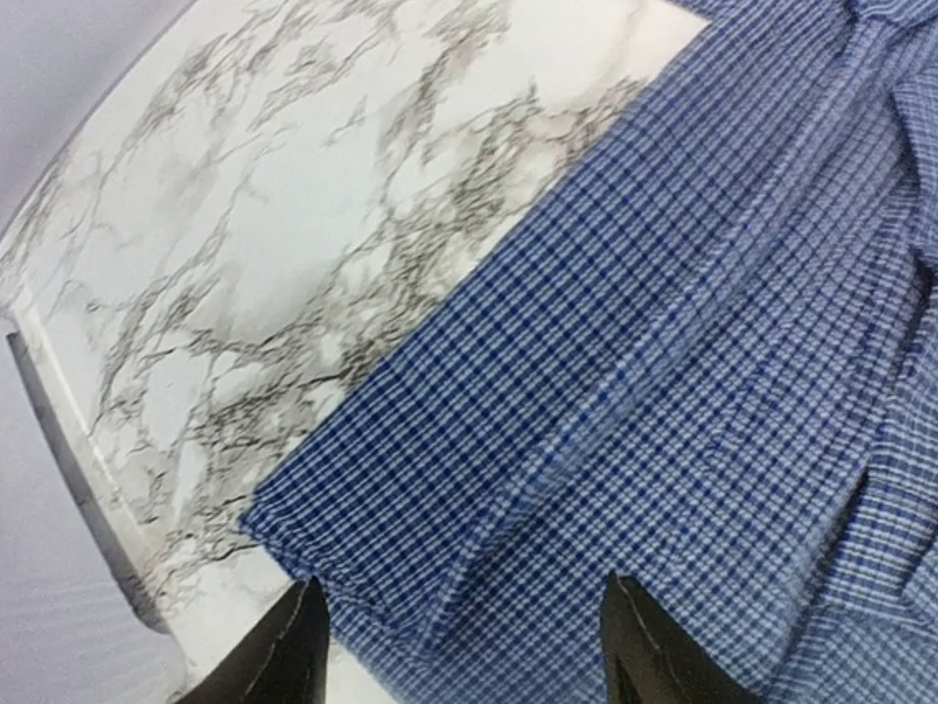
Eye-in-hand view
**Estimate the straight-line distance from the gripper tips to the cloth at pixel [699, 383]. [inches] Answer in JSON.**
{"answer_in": 5.9}

